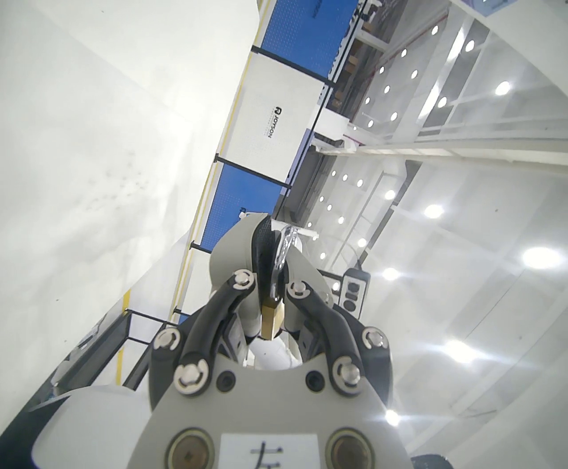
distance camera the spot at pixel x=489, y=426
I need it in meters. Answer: It's about 3.933 meters away.
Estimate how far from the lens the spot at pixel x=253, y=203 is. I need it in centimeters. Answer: Roughly 338.0 centimeters.
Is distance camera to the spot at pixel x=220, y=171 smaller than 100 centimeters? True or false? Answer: False.
